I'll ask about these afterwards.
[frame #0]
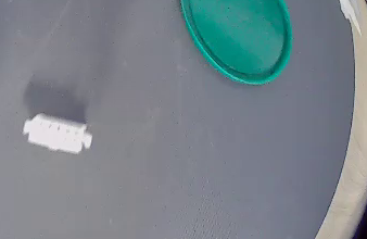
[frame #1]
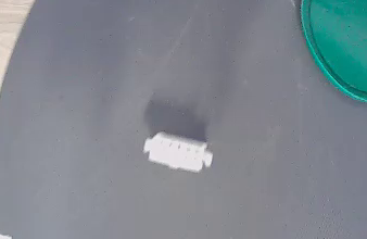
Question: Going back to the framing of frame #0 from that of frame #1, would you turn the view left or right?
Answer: Right.

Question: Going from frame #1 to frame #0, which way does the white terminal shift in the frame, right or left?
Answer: Left.

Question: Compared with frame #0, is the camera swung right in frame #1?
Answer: No.

